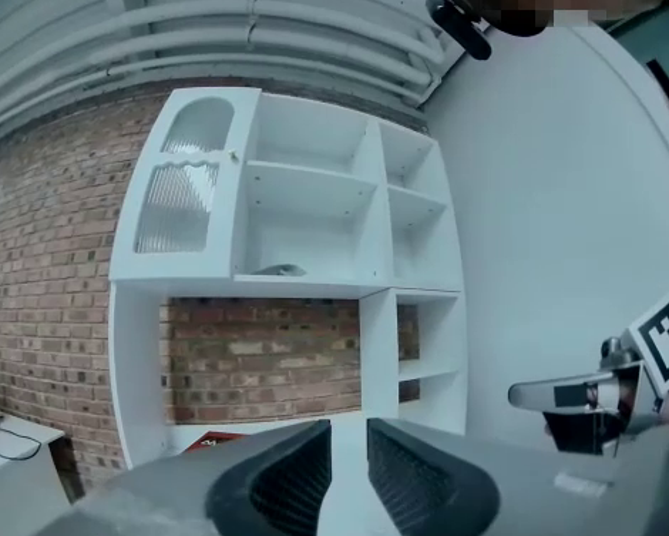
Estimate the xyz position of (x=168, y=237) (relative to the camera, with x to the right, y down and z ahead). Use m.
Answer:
(-0.375, -0.082, 0.428)

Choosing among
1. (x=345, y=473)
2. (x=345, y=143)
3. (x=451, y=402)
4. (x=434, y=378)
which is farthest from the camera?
(x=345, y=143)

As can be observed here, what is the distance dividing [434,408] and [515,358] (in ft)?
1.317

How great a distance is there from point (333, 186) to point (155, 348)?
74.0 centimetres

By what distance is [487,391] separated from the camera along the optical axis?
0.734 meters

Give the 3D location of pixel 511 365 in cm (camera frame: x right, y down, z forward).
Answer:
(73.3, 37.2, 66.2)

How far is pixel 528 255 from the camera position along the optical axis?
26.64 inches

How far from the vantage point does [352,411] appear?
2.358 ft

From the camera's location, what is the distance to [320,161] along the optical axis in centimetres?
88.5

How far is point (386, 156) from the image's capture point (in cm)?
89.3

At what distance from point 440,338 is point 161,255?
0.860 meters

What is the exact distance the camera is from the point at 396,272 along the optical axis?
2.800 feet

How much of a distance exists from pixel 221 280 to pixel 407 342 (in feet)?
2.495

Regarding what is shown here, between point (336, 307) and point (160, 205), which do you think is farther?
point (336, 307)

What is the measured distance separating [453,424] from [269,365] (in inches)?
26.92

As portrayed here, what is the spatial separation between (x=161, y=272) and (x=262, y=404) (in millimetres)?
543

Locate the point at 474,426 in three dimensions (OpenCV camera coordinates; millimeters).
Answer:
(686, 741, 737)

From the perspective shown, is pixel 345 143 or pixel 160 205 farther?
pixel 345 143

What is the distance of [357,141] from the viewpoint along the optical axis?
82.3cm

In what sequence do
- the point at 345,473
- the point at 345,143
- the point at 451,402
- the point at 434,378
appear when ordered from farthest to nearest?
the point at 345,143 > the point at 434,378 > the point at 451,402 > the point at 345,473

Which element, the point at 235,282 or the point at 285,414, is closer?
the point at 235,282

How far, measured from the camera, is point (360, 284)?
547mm

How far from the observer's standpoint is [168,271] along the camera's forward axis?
0.404m
